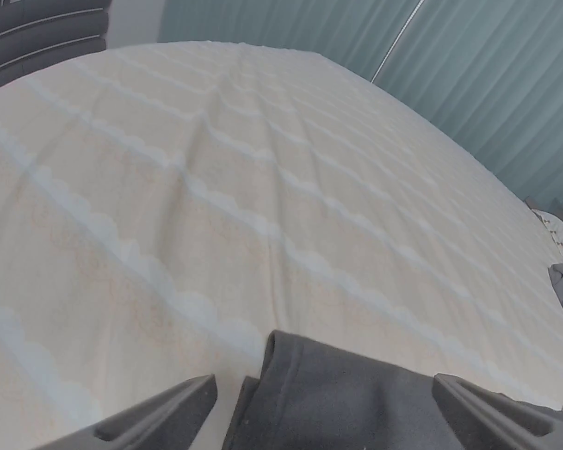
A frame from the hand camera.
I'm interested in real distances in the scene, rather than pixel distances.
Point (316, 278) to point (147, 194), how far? Looks like 13.2 centimeters.
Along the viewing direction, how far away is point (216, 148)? Looks like 22.6 centimeters.
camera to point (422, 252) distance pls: Approximately 22.3 centimeters.
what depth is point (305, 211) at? 20.4 centimeters.
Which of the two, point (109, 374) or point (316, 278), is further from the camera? The more distant is point (316, 278).
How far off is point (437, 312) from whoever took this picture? Its depth is about 17.3 centimeters.
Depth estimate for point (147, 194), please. 16.3 centimeters.
